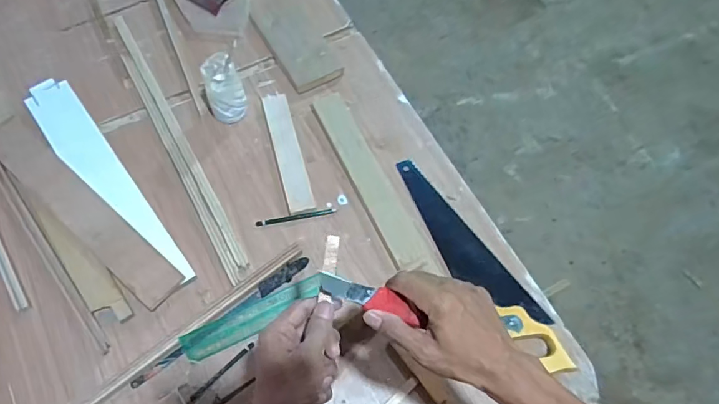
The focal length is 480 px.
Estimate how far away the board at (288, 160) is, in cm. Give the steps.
Opposite edges: (272, 94), (302, 211)
Real span across the line of sight: about 20.6 cm
Span in pixels = sqrt((302 - 272)^2 + (211 - 94)^2) = 121 px
Distance from the camera = focal length * real span / span in pixels = 480 * 20.6 / 121 = 81.7 cm
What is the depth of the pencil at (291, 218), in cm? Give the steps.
Opposite edges: (254, 223), (336, 209)
Real span across the line of sight: about 13.6 cm
Span in pixels = sqrt((336 - 254)^2 + (223 - 209)^2) = 83 px
Distance from the camera = focal length * real span / span in pixels = 480 * 13.6 / 83 = 78.7 cm
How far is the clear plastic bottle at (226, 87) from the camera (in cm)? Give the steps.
Opposite edges: (217, 52), (230, 124)
Real span across the line of sight: about 12.4 cm
Span in pixels = sqrt((230 - 217)^2 + (124 - 52)^2) = 73 px
Distance from the camera = focal length * real span / span in pixels = 480 * 12.4 / 73 = 81.5 cm
